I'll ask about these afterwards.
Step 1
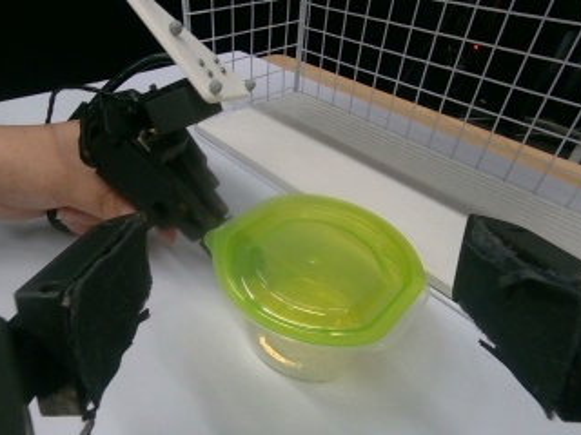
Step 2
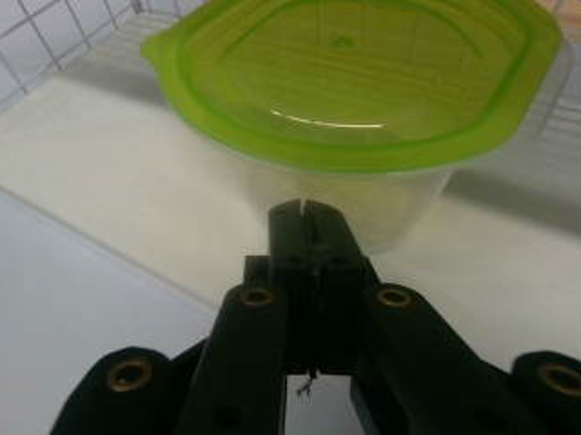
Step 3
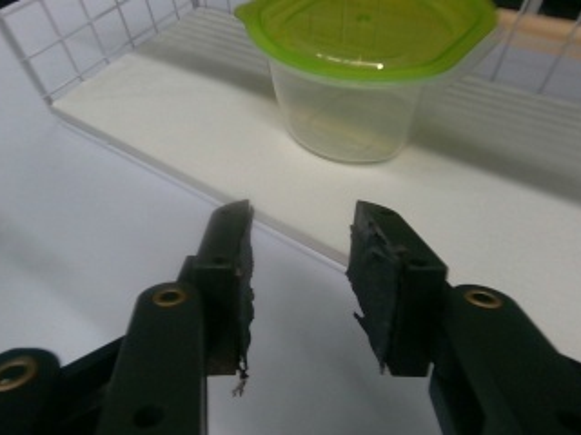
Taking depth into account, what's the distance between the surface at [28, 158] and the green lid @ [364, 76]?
21.6 centimeters.
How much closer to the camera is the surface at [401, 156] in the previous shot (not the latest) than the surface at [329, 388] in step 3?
6.1 centimeters.
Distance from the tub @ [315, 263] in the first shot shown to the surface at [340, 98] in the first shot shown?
32.9 centimeters.
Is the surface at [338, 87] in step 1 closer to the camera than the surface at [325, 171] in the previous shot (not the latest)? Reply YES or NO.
NO.
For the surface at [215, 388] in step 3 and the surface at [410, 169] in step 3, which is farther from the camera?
The surface at [410, 169] in step 3.
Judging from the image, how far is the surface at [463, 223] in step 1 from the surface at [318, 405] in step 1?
18.5 centimeters.
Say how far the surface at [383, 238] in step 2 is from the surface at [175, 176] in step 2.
9.1 centimeters.
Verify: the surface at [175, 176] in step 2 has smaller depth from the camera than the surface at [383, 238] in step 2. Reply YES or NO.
NO.
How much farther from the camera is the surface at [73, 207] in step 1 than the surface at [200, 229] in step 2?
8.4 centimeters.
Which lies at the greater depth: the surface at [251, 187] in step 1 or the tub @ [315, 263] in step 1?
The surface at [251, 187] in step 1.
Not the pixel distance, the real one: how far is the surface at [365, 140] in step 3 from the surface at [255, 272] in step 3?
8.1 centimeters.
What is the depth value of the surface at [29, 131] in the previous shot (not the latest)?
19.4 centimeters.
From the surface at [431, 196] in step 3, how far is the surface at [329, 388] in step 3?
9.9 centimeters.
